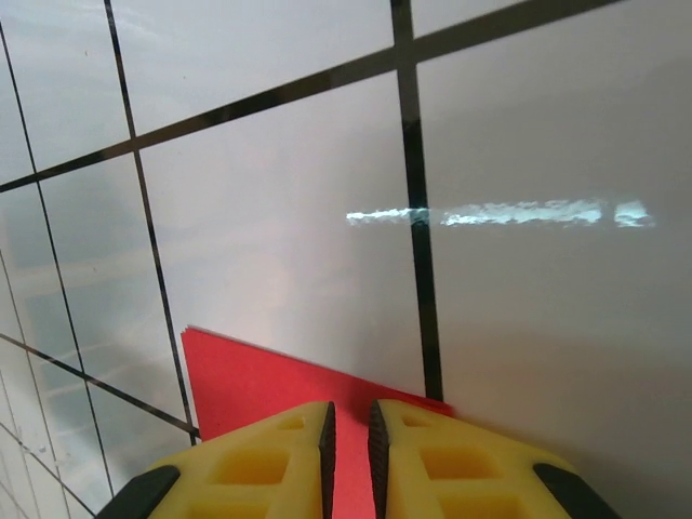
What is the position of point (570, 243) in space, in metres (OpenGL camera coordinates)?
(0.033, 0.003, -0.062)

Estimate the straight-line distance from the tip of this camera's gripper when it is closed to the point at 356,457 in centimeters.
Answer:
1.3

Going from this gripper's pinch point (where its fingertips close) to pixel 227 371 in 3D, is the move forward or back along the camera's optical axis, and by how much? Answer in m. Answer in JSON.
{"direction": "forward", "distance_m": 0.035}

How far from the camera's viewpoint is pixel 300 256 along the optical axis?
9.8cm

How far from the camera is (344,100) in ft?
0.267

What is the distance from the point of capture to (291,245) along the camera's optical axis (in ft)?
0.326

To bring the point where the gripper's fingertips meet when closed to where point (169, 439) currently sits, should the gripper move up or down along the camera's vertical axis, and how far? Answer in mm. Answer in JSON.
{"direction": "down", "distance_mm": 34}

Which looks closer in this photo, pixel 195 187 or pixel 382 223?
pixel 382 223

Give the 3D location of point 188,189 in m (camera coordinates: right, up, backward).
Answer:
(-0.045, 0.021, -0.121)

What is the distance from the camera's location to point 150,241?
0.463 feet

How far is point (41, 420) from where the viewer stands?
0.295 m

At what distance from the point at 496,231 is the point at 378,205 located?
0.023 m

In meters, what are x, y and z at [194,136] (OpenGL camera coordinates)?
(-0.041, 0.034, -0.114)

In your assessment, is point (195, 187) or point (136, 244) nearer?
point (195, 187)

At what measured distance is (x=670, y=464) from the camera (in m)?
0.060

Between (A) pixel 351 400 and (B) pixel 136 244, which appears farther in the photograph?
(B) pixel 136 244

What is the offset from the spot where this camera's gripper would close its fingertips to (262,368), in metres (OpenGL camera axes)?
(-0.025, 0.006, -0.023)

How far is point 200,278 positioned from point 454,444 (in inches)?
3.44

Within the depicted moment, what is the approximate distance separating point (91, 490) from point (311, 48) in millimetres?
285

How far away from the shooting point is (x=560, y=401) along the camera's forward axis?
0.224ft

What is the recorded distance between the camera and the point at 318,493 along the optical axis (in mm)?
67

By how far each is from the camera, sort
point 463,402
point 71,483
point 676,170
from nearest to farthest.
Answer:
1. point 676,170
2. point 463,402
3. point 71,483

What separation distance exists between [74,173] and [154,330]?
7.3cm

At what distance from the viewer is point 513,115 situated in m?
0.063

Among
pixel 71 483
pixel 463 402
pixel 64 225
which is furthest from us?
pixel 71 483

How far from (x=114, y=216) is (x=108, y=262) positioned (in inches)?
0.87
